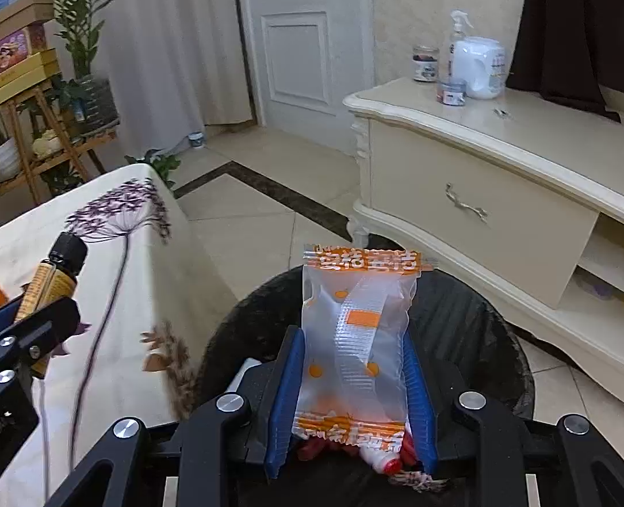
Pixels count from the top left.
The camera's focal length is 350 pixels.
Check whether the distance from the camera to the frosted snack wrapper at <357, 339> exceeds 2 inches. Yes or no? yes
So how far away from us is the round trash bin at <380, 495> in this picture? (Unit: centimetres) 24.1
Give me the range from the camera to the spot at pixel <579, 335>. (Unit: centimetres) 61.1
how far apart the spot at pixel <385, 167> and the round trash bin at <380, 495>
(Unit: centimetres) 79.7
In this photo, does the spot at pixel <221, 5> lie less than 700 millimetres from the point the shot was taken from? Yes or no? no
